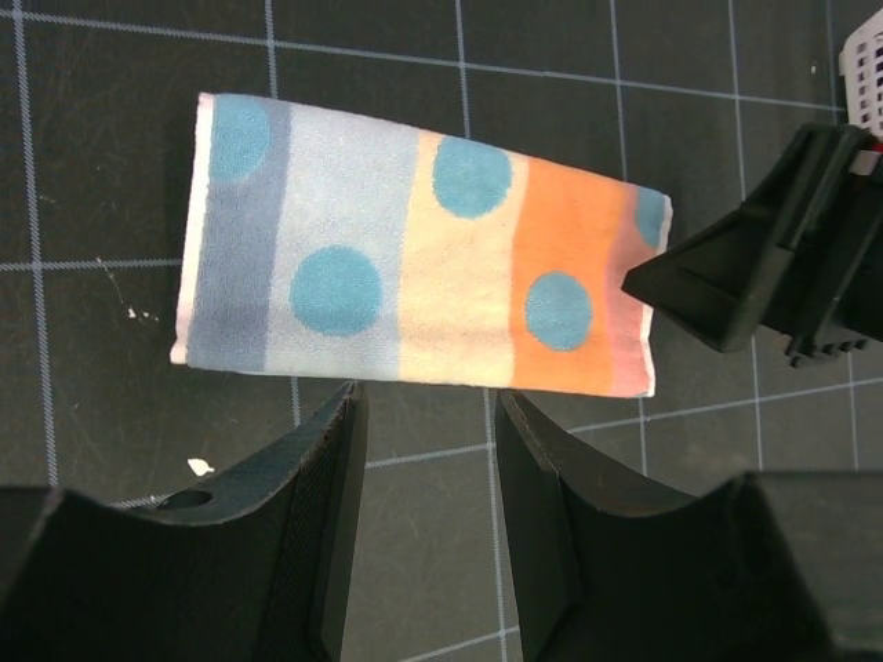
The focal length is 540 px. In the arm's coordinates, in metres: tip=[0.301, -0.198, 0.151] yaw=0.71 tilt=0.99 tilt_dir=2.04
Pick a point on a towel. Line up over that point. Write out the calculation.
Towel: at (360, 247)
Where the gripper would land: (337, 387)
Error right in the image ≈ 0.006 m
Error up in the image ≈ 0.069 m
Image right, in the arm's axes = (cos(yaw), sin(yaw)) = (cos(0.71), sin(0.71)) = (0.758, 0.652)
Image up, in the arm's axes = (-sin(yaw), cos(yaw)) = (-0.652, 0.758)
Move = error right × image right + error up × image up = 0.006 × (0.758, 0.652) + 0.069 × (-0.652, 0.758) = (-0.040, 0.056) m
Goal = tip + move = (0.301, -0.198) + (-0.040, 0.056) = (0.261, -0.142) m
Length of the move = √((-0.040)² + 0.056²) = 0.069 m
Lined up before moving (within 0.02 m)? 0.069 ≥ 0.02, so no
